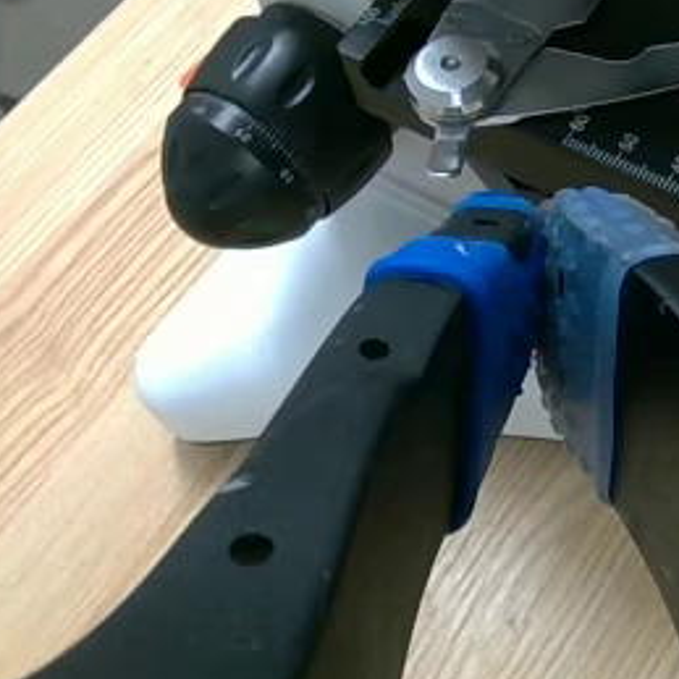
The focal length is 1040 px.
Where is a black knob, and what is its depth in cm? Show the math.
Location: (268, 145)
Endpoints: (200, 69), (338, 206)
Size in pixels = √((338 - 200)² + (206 - 69)²) = 194 px
Real size ≈ 4.9 cm
Distance from the camera = focal length × real size / size in pixels = 1040 × 4.9 / 194 = 26.3 cm
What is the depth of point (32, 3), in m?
1.617
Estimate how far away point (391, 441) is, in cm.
8.4
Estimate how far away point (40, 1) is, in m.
1.618
